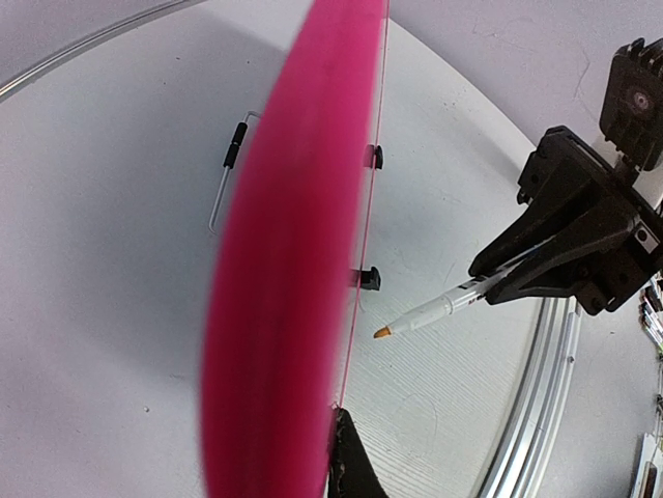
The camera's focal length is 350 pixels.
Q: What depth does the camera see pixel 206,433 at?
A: about 23.9 centimeters
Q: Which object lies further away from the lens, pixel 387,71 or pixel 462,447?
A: pixel 387,71
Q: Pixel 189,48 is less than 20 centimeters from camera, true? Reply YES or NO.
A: NO
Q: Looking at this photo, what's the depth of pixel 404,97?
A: about 52.0 centimeters
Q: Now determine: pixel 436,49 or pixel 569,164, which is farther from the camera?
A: pixel 436,49
